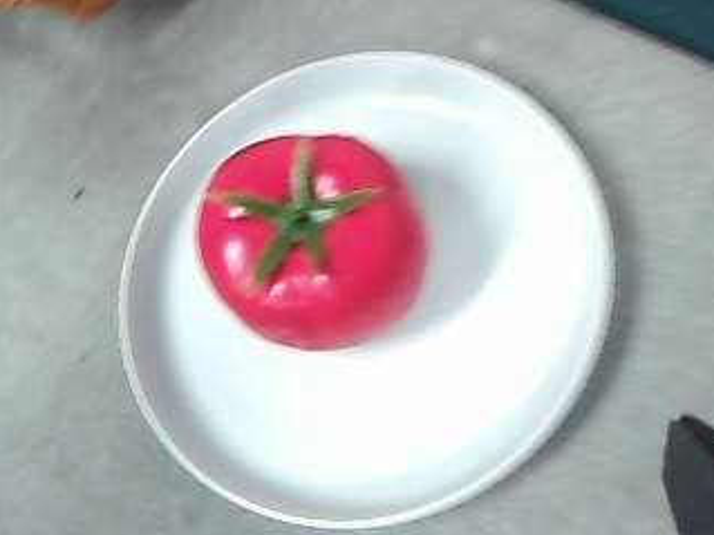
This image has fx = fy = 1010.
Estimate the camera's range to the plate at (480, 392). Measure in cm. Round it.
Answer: 36 cm or so.
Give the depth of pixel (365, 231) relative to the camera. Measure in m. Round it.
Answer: 0.33 m, roughly.
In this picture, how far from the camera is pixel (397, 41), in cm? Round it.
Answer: About 43 cm from the camera.
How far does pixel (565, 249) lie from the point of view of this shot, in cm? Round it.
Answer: 37 cm, roughly.
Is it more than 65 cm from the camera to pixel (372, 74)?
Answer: no
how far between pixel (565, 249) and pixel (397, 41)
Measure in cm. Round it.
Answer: Roughly 12 cm in a straight line.
